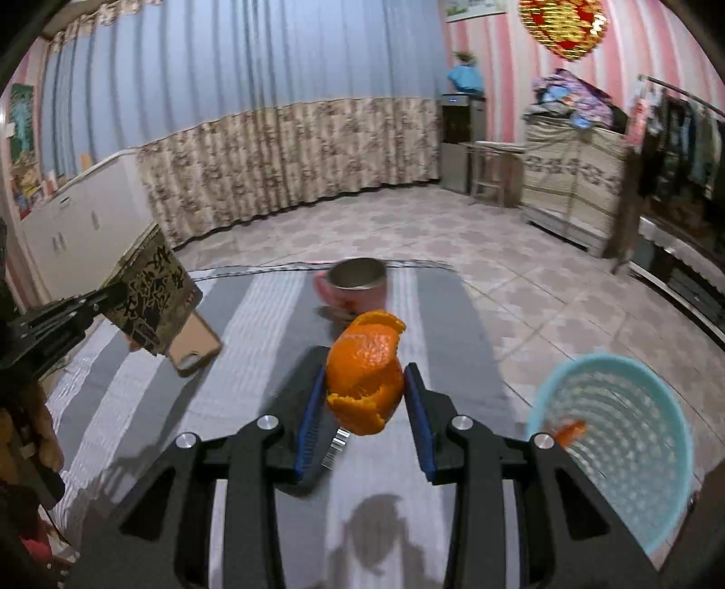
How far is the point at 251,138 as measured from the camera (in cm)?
183.0

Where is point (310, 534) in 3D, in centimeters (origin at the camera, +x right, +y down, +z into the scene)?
(-4.1, 17.9, 15.1)

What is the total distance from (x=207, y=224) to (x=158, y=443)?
226.0cm

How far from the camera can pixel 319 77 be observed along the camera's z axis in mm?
1804

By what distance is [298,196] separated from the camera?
7.627 ft

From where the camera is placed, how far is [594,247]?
4.509ft

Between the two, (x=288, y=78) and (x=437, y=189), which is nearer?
(x=288, y=78)

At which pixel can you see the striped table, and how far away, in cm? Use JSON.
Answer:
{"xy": [254, 363], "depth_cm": 30.7}

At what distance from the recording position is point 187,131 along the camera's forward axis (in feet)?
5.06

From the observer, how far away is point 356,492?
18.2 centimetres

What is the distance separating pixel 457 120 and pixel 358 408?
285.2cm

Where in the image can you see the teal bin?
(635,453)

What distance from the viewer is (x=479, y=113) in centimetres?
205.0

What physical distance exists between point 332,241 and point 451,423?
1712mm

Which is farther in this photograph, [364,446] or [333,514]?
[364,446]

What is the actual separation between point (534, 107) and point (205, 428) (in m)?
2.25

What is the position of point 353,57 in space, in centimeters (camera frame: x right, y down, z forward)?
(-9.0, -213.1, 179.4)

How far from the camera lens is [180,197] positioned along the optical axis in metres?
1.79

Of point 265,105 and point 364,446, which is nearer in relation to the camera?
point 364,446
